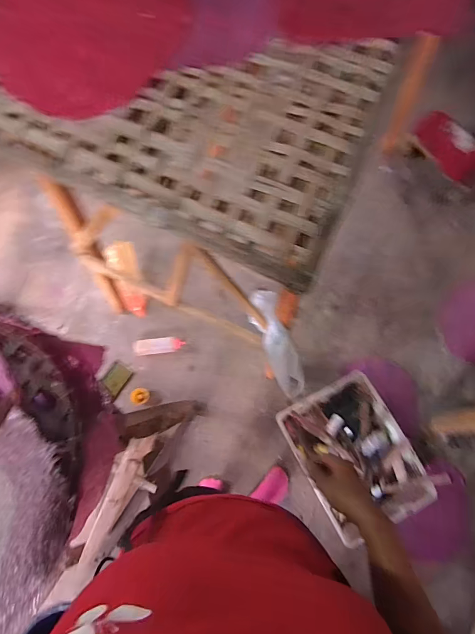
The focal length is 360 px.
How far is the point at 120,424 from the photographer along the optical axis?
0.611 m

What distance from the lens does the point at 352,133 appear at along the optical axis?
57.9 centimetres

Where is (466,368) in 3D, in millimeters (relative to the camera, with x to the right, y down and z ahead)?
(909, 217, 1437)

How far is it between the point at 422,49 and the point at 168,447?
157.6 cm

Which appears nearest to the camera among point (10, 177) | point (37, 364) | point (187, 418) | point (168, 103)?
point (37, 364)

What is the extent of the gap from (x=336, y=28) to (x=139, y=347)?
114.6 cm

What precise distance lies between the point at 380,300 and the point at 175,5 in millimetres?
1173

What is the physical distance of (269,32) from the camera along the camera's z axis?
25.22 inches

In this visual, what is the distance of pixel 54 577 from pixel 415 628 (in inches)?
16.08

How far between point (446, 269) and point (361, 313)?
0.427 m

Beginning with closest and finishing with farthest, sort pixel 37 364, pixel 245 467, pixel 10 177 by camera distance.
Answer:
pixel 37 364 → pixel 245 467 → pixel 10 177

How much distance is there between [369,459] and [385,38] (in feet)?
3.490

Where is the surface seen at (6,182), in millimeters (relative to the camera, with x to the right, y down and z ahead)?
(-1038, -584, 1708)

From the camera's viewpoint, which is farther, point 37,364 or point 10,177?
point 10,177

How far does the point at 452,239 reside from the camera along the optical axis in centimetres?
157.3

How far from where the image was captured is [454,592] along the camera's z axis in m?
1.153

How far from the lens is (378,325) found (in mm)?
1483

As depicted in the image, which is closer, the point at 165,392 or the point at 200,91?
the point at 200,91

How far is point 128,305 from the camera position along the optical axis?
1.498 metres

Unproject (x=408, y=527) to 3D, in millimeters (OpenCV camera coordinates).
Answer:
(655, 813, 1291)

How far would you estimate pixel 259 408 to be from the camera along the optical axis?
1404 mm

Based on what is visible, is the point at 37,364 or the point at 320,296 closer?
the point at 37,364

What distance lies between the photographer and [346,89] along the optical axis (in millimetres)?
600
